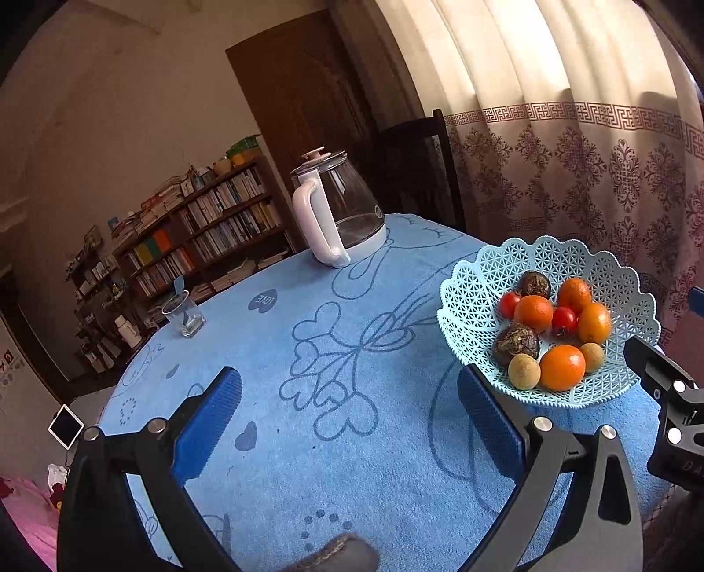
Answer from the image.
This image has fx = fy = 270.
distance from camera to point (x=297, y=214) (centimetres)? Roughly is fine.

around 38 cm

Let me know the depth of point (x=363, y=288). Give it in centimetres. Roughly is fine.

around 39 cm

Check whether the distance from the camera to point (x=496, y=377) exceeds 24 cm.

no

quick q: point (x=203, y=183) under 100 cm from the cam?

no

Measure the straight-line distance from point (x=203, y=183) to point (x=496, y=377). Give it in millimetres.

around 2076 mm

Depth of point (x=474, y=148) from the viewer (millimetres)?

around 905 mm

